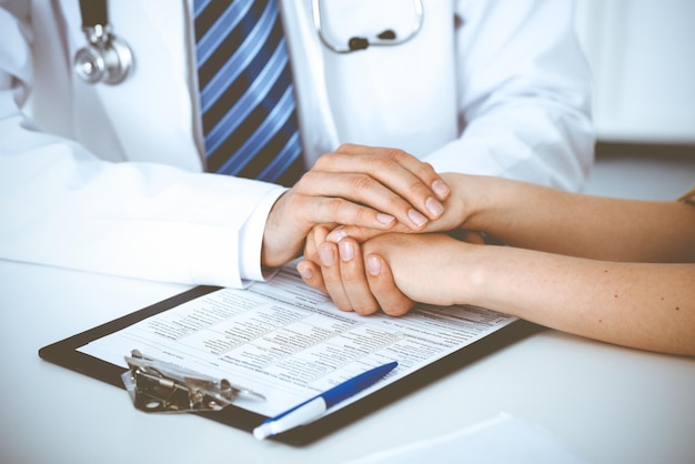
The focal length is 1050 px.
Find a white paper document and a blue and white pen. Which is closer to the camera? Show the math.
White paper document: pixel (292, 340), depth ≈ 69.7 cm
Blue and white pen: pixel (321, 403), depth ≈ 60.1 cm
Depths: 60.1 < 69.7
Closer: blue and white pen
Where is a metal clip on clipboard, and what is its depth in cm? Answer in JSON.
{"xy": [177, 387], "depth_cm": 62.7}
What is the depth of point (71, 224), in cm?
87.7
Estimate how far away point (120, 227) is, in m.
0.86
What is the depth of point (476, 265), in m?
0.73
